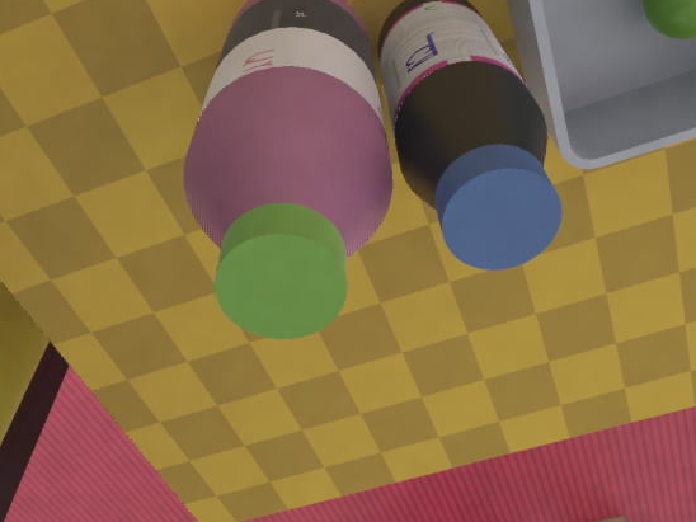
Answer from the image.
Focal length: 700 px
> The surface at (380, 506) is further than the bottle at pixel (290, 159) by how much in centimetres? Just the number.
129.6
> Between the surface at (380, 506) and the bottle at pixel (290, 159), what's the distance in centimetres? Just the number.
140.4
> Please tell me the depth of the surface at (240, 45) as seen from the camera. I need it in centimetres. Just the number.
22.3
> what depth is the tray at pixel (614, 41) at
I need it in centimetres. Just the number.
28.3
